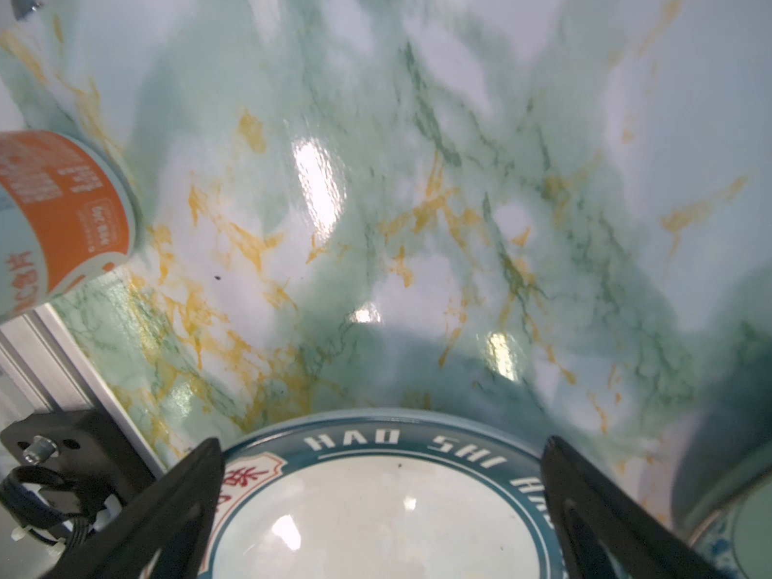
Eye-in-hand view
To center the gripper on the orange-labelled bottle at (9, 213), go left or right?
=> left
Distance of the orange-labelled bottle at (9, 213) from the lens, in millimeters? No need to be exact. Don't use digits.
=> seventy-five millimetres
